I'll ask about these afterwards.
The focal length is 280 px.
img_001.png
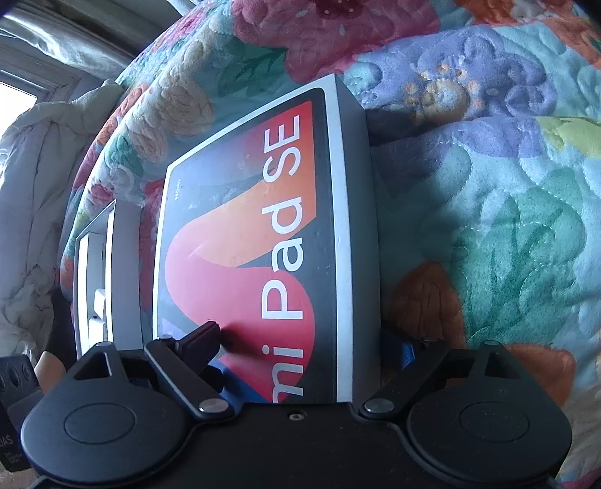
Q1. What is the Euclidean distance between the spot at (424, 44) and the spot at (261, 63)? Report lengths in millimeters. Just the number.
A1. 125

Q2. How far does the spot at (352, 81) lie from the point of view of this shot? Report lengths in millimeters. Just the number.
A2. 168

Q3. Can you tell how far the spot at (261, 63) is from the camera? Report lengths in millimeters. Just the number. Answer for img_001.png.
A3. 181

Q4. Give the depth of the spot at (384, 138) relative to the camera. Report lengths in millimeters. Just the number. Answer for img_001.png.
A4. 147

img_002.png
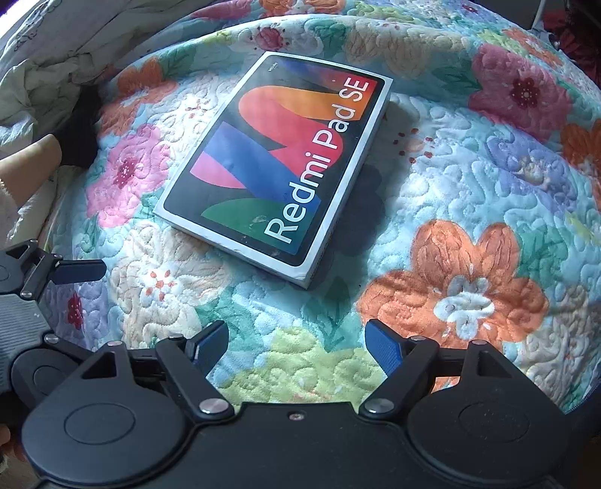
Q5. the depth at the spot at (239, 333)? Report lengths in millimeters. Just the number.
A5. 244

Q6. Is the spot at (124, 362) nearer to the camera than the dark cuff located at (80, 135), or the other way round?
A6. spot at (124, 362)

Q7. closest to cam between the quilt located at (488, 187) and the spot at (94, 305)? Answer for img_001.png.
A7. quilt located at (488, 187)

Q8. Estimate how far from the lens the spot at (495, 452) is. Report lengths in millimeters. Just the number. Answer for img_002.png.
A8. 35

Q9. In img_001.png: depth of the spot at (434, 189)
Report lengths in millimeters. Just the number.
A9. 123

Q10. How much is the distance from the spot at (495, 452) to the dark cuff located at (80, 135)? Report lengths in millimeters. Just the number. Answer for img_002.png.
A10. 589

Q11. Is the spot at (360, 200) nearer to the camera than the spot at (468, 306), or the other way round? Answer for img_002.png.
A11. spot at (468, 306)

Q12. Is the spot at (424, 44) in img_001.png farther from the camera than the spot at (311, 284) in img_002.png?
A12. No

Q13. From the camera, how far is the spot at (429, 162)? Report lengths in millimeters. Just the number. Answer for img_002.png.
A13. 266

